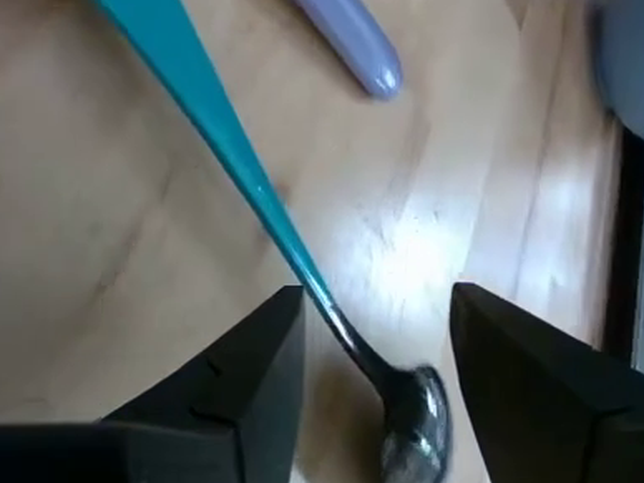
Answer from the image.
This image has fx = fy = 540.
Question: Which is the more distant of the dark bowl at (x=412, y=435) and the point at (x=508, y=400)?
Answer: dark bowl at (x=412, y=435)

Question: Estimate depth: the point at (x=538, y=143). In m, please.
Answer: 0.266

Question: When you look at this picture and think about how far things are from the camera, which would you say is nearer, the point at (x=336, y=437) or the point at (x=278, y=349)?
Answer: point at (x=278, y=349)

